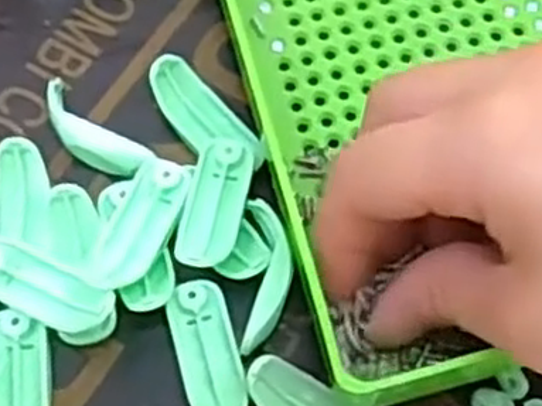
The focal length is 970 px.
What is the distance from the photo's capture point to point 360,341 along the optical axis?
23.8 cm

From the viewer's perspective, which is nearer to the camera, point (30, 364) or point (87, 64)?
point (30, 364)

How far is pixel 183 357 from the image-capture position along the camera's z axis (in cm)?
25.2

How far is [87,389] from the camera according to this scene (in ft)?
0.84

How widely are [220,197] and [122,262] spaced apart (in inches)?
1.22

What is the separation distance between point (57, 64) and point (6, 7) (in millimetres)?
27

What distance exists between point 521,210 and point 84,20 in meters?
0.17

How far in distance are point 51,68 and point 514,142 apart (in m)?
0.16

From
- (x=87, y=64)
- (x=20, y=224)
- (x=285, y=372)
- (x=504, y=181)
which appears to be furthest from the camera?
(x=87, y=64)

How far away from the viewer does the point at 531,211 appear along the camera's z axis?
18.3 cm

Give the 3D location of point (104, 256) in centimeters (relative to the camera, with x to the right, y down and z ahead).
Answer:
(-4.3, 1.4, 25.6)

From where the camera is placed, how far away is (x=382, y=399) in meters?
0.24

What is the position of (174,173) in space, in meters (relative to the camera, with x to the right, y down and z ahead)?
(-0.026, -0.008, 0.266)

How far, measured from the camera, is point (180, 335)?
0.834 ft

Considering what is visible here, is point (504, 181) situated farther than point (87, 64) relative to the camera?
No

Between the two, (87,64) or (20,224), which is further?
(87,64)

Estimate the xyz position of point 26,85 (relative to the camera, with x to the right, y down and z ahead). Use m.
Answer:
(-0.073, -0.035, 0.295)

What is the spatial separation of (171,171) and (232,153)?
1.7cm

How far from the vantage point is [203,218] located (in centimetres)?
26.1

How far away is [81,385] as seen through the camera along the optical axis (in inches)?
10.08

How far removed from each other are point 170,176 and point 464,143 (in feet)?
0.33

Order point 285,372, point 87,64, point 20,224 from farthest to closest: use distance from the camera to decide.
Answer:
1. point 87,64
2. point 20,224
3. point 285,372

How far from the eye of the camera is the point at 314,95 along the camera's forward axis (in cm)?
27.7
